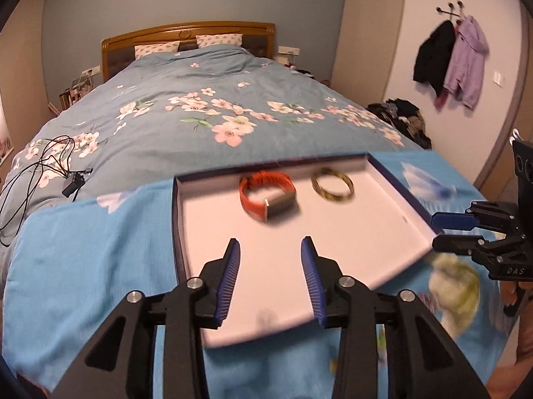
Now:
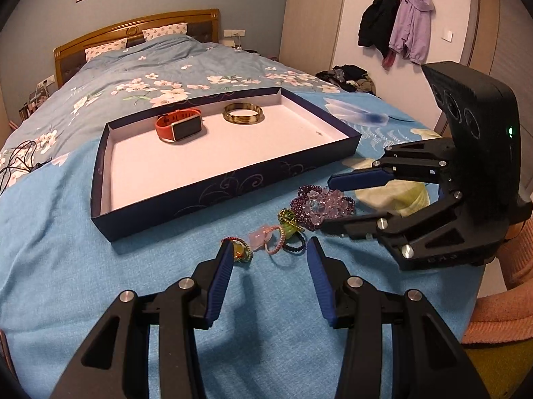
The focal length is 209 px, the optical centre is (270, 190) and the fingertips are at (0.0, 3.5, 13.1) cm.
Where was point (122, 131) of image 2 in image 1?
[193, 187]
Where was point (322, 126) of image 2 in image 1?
[407, 210]
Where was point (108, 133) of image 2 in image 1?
[176, 189]
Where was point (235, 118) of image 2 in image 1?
[328, 195]
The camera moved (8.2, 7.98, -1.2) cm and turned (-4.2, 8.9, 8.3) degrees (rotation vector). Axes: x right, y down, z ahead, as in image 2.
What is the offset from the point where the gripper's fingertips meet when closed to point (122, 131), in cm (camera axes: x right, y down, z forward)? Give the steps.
Same point in image 1: (193, 187)
Lens distortion: too large to triangulate
Estimated depth ≈ 23.0 cm
Right of the camera ≈ -20.7 cm
Down from the camera ≈ -8.2 cm
Offset = (right, down, depth) - fingertips = (-20.7, -8.2, 23.0) - (0.0, 3.5, 13.1) = (-20.7, -11.7, 9.9) cm
Would the fingertips close on that exact spot? no
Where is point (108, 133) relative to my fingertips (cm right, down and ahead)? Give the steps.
Same point in image 1: (176, 189)
Lens distortion: too large to triangulate
Estimated depth ≈ 21.2 cm
Right of the camera ≈ -21.9 cm
Down from the camera ≈ -7.7 cm
Offset = (right, down, depth) - fingertips = (-21.9, -7.7, 21.2) - (0.0, 3.5, 13.1) = (-21.9, -11.2, 8.1) cm
Would the fingertips close on that exact spot? no
